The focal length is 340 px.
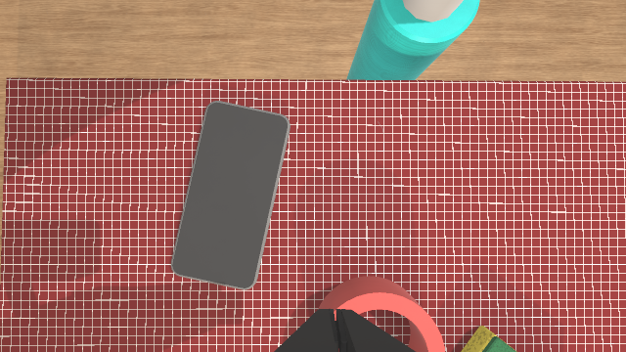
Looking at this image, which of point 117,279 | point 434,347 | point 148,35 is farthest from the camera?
point 148,35

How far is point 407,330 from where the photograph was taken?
30.8cm

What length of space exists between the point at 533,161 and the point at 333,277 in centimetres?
21.5

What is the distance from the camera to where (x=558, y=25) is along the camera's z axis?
98.1 cm

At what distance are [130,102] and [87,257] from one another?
0.147 meters

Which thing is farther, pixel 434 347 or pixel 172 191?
pixel 172 191

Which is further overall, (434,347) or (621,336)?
(621,336)

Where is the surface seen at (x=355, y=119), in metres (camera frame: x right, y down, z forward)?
(0.039, -0.052, 0.313)

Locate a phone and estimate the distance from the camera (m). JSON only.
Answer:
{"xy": [231, 196], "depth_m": 0.301}

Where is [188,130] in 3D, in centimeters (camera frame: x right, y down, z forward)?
(-11.5, -4.2, 31.1)

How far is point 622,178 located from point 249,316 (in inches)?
14.48

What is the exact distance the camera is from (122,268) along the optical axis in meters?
0.306

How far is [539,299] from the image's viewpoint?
310 millimetres

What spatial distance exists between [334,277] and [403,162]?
12.3 centimetres

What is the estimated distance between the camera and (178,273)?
299 millimetres

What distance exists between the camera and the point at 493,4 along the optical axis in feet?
3.216

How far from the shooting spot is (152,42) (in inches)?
38.00

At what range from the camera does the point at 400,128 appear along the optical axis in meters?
0.313
